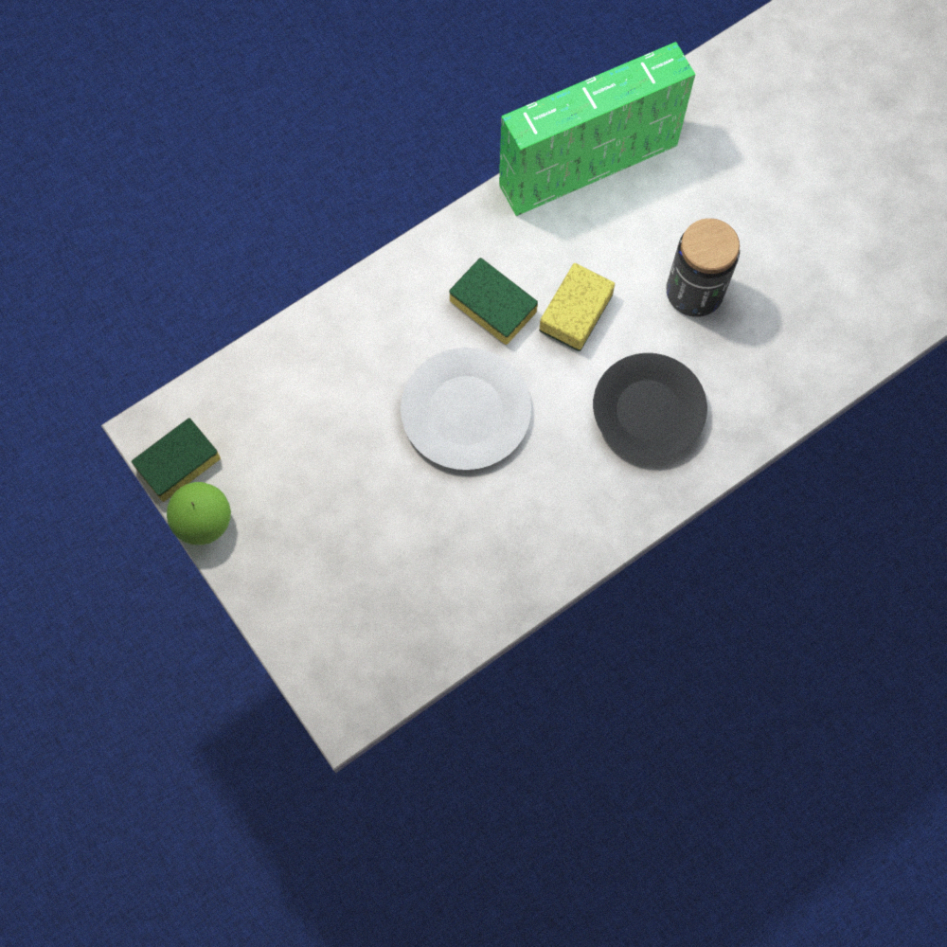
How long would a straight line from the plate at column 466, row 408 to the jar at column 703, row 267 be? Answer in a sentence.
Answer:
The jar at column 703, row 267 lies at a distance from the plate at column 466, row 408 of about 1.2 feet.
Work out how far the jar at column 703, row 267 is from the camera's viewpoint. Answer in a sentence.
Answer:
Relative to the camera, the jar at column 703, row 267 sits at a depth of 6.2 feet.
Compared with the sponge at column 493, row 300, is point column 70, row 129 closer to the camera? Answer yes or no.
Answer:
No.
distance camera the box at column 594, row 129
Answer in a sentence.
Answer:
The camera sees the box at column 594, row 129 at a depth of 6.4 feet.
Need depth of point column 367, row 203 from the camera. Answer in a sentence.
Answer:
Measured from the camera, point column 367, row 203 is 10.0 feet away.
What's the camera depth reading for point column 803, row 157? Answer in a sentence.
Answer:
Point column 803, row 157 has a depth from the camera of 6.9 feet.
Checking: how far is the plate at column 466, row 408 from my camera right now? Answer in a sentence.
Answer:
The range from the camera to the plate at column 466, row 408 is 6.5 feet.
